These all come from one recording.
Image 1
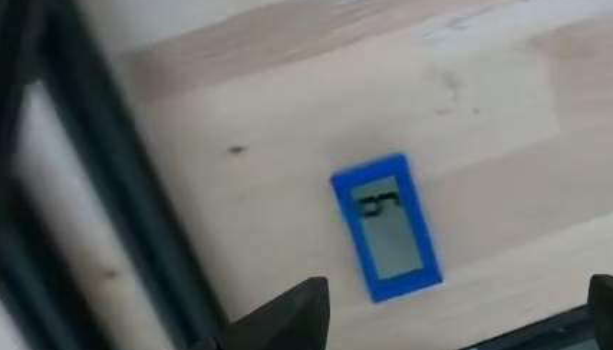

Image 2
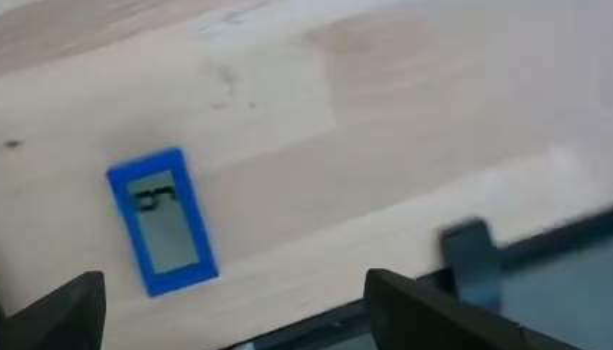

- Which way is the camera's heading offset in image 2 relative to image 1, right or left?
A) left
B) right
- B)
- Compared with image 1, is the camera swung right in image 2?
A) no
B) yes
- B)
